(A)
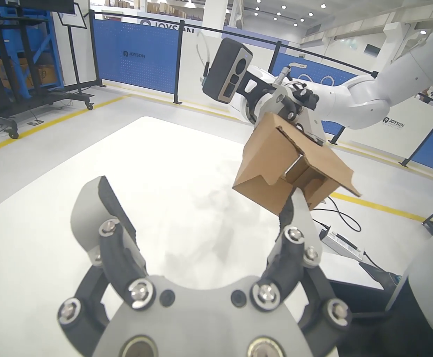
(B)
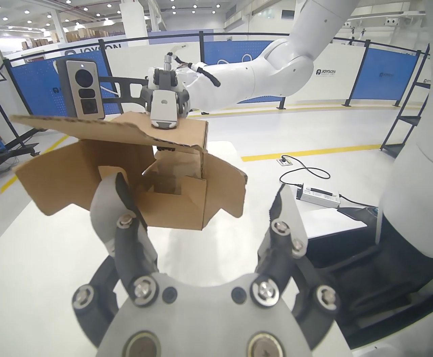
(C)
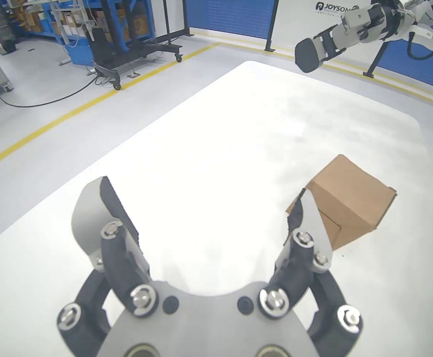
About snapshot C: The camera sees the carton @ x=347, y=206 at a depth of 20 cm.
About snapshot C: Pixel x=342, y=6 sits 191 cm from the camera.
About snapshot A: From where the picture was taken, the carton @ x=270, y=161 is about 16 cm away.
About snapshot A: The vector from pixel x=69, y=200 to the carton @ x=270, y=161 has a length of 37 cm.
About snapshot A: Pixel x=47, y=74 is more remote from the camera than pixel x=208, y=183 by 149 cm.
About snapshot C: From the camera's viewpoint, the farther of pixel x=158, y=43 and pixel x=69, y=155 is pixel x=158, y=43.
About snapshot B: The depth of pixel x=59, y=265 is 27 cm.
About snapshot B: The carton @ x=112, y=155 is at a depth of 13 cm.
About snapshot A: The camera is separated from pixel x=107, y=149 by 45 cm.
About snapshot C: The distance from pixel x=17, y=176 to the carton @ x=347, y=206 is 168 cm.
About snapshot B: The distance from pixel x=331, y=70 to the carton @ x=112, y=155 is 396 cm.
